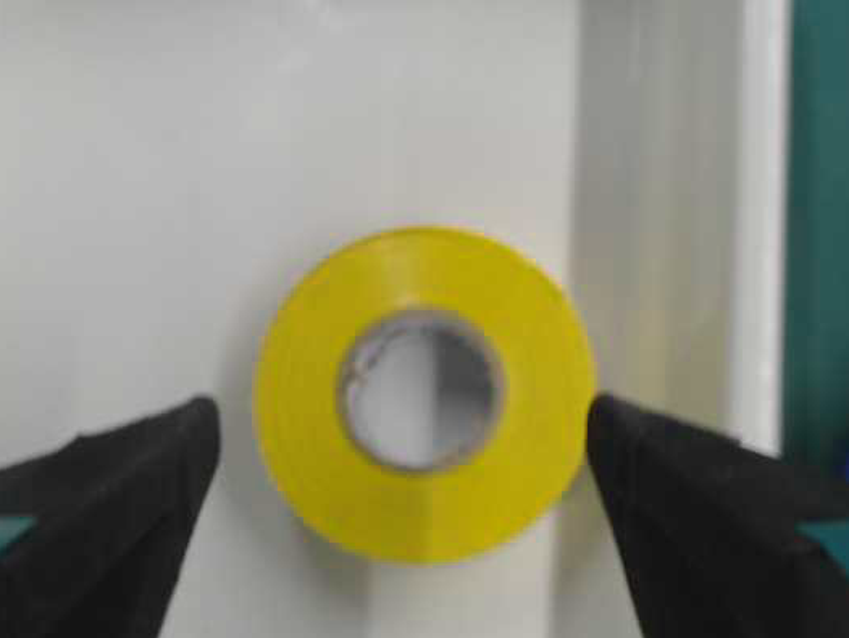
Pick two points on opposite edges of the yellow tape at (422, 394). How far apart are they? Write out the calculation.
Physical size ≈ 7.1 cm
Opposite edges: (425, 228), (425, 561)
Apparent size = 561 − 228 = 333 px
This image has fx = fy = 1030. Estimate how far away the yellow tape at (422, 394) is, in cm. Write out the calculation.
Depth = focal length × physical size / apparent size = 1030 × 7.1 / 333 = 22.0 cm
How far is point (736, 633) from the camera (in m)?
0.127
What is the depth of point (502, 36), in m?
0.254
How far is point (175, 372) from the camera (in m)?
0.252
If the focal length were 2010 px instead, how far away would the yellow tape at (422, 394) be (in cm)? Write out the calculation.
Depth = focal length × physical size / apparent size = 2010 × 7.1 / 333 = 42.9 cm
